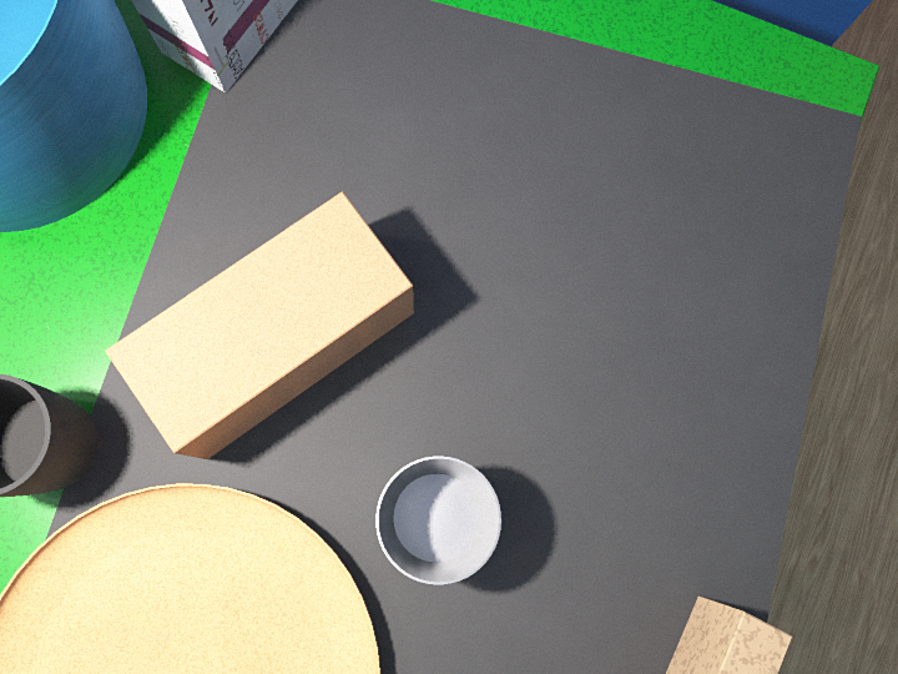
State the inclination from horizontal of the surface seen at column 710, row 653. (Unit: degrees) 90 degrees
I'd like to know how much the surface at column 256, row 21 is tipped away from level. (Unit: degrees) 90 degrees
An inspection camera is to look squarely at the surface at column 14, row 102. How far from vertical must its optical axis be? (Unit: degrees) 90 degrees
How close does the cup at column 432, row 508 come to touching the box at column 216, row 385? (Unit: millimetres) 73mm
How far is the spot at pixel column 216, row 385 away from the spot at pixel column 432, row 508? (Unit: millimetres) 142mm
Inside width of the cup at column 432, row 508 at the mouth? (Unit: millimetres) 62mm
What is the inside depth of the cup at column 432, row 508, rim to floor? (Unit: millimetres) 48mm
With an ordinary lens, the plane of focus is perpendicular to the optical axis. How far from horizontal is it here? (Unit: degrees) 11 degrees
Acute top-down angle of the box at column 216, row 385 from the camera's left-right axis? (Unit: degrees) 36 degrees
